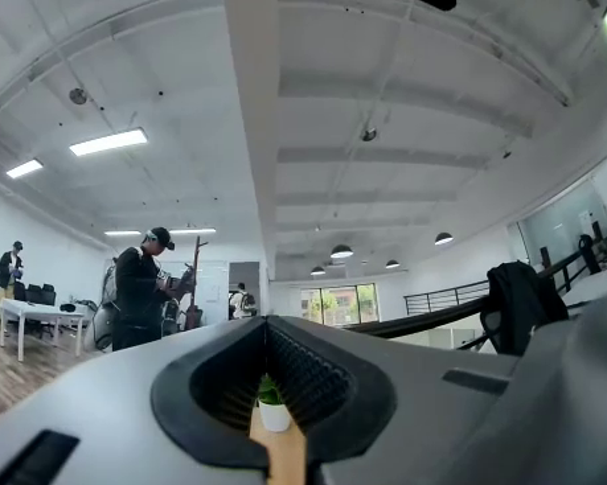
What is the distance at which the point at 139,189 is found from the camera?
132.30 inches

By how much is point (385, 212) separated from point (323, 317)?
4025mm

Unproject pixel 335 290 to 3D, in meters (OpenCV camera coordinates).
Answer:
(1.146, 1.699, 7.187)

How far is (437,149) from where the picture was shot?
3496 mm

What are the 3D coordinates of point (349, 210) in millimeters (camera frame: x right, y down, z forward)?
(1247, -832, 5316)

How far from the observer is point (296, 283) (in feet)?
22.713

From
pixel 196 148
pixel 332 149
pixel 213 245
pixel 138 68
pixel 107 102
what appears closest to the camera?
pixel 138 68

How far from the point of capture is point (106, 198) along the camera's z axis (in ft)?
11.142

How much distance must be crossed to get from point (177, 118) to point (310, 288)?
247.96 inches

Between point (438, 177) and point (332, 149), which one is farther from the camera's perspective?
point (438, 177)

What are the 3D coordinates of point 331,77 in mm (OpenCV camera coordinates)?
(415, -1956, 1952)

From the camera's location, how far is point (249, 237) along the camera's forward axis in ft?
18.088

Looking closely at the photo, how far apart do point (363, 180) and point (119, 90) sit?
15.093 ft

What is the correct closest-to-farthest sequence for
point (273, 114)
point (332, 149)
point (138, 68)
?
1. point (273, 114)
2. point (138, 68)
3. point (332, 149)

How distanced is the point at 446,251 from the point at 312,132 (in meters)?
6.179

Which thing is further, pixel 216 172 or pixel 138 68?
pixel 216 172

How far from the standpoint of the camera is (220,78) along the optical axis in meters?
1.723

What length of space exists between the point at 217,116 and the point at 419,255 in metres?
7.709

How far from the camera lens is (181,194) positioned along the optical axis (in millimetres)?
3854

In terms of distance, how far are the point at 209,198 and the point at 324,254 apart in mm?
4284

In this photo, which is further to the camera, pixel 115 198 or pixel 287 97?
pixel 115 198

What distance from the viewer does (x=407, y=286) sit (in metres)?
7.844

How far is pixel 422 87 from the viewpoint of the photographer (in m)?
2.133
